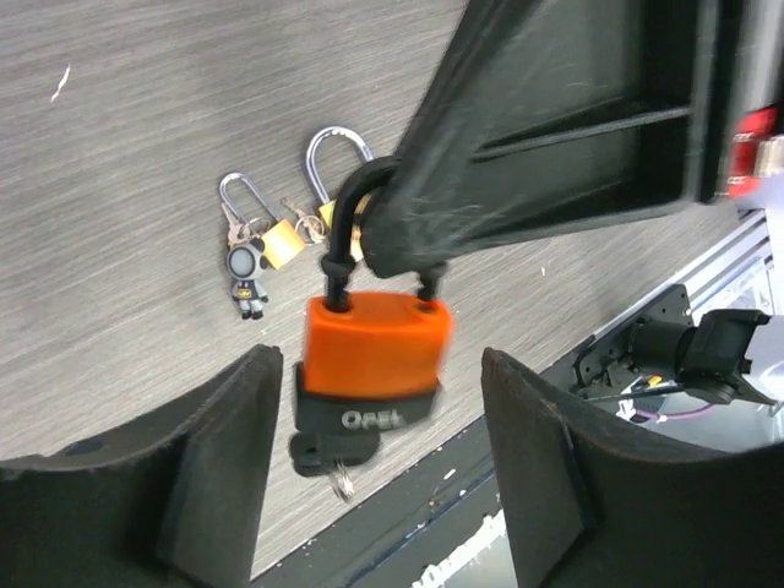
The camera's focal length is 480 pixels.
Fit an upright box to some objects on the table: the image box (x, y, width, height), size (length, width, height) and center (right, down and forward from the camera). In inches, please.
- astronaut figurine keychain: [219, 173, 51, 147]; [4.0, 1.0, 1.0]; [-4.1, -1.3, 13.4] in

